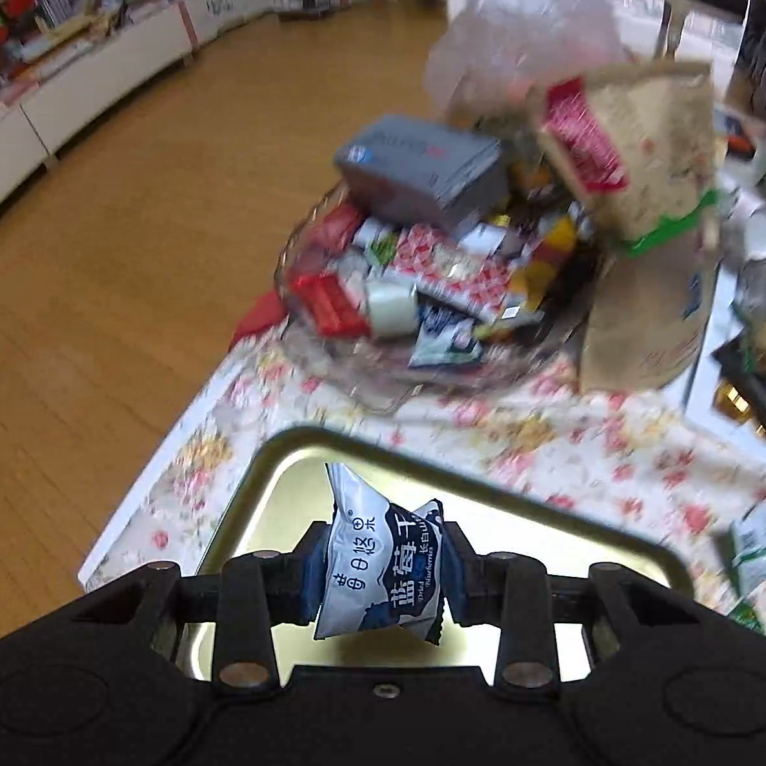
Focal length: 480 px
Prompt: I'd like the real length of the red packet at (456, 278), please. Measure in millimeters.
Response: 85 mm

Prompt: Give the depth of the gold metal tray at (284, 493) relative to the camera. Measure in millimeters.
Response: 318 mm

